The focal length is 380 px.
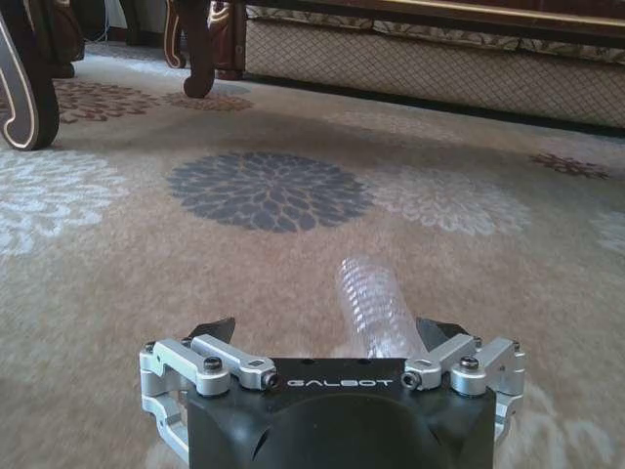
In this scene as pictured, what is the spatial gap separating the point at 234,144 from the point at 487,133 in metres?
0.91

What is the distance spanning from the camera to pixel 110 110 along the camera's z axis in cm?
103.9

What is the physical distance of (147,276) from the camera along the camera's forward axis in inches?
17.15

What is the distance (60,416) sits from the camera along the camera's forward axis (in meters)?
0.28

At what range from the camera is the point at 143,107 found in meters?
1.10

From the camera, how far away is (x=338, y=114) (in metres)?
1.30

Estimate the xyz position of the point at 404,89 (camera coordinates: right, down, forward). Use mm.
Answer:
(408, -621, 1590)

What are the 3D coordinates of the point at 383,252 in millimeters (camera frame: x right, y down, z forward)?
(106, 21, 535)

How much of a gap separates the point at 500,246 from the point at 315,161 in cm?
42.2

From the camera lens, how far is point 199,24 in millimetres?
1194

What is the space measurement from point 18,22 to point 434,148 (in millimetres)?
943

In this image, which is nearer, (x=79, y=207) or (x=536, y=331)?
(x=536, y=331)

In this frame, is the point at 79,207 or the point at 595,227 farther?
the point at 595,227

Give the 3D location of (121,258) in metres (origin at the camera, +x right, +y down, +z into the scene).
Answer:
(-0.224, 0.025, 0.458)

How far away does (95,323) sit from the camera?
0.36m

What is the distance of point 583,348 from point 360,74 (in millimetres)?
1441

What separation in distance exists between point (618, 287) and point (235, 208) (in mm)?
560

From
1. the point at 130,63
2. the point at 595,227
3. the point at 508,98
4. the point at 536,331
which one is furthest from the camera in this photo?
the point at 130,63

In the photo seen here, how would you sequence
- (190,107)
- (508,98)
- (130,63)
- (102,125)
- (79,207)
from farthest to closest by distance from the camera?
(130,63), (508,98), (190,107), (102,125), (79,207)

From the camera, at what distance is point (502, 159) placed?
3.353 ft

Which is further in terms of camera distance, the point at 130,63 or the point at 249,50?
the point at 130,63

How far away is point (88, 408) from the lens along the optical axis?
28.8 centimetres

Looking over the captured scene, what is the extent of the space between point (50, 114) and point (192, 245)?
472 mm
